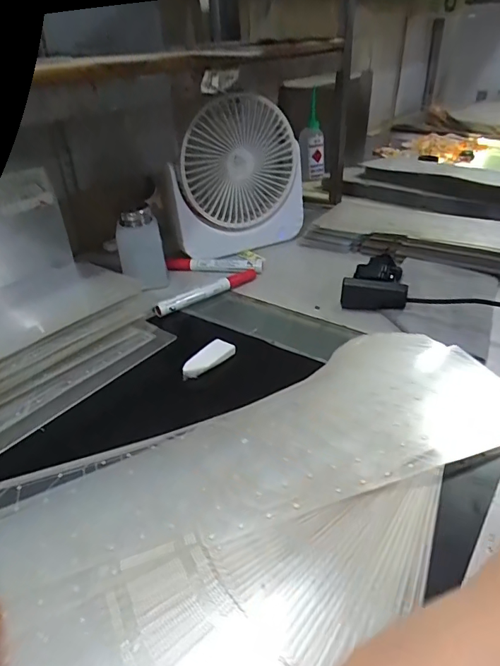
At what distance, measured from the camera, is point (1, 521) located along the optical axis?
0.298m

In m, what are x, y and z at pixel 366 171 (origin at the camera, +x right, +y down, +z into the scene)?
(0.226, -0.313, 0.869)

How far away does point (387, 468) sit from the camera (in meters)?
0.309

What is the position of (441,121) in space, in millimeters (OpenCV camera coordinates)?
(581, -643, 1364)

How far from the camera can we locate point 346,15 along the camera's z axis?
2.137ft

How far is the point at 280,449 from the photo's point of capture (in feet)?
1.065

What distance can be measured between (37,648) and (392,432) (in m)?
0.256

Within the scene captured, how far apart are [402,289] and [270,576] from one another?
33.0 centimetres

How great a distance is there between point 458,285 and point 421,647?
0.469 m

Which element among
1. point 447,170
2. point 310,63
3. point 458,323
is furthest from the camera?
point 447,170

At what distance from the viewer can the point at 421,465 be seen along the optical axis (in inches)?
12.24

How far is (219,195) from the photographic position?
61.4 cm

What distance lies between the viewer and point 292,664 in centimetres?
22.0

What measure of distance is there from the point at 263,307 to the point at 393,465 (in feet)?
0.858

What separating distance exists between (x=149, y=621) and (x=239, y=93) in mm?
545

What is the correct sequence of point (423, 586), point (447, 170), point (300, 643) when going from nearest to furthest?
point (300, 643), point (423, 586), point (447, 170)

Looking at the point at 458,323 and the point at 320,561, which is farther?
the point at 458,323

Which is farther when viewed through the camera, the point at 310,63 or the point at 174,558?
the point at 310,63

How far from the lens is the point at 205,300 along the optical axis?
549 mm

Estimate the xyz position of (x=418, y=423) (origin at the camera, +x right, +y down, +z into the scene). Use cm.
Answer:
(13.0, 7.0, 34.5)

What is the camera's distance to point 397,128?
1.466 metres

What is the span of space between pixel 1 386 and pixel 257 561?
255mm

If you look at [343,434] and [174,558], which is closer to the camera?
[174,558]
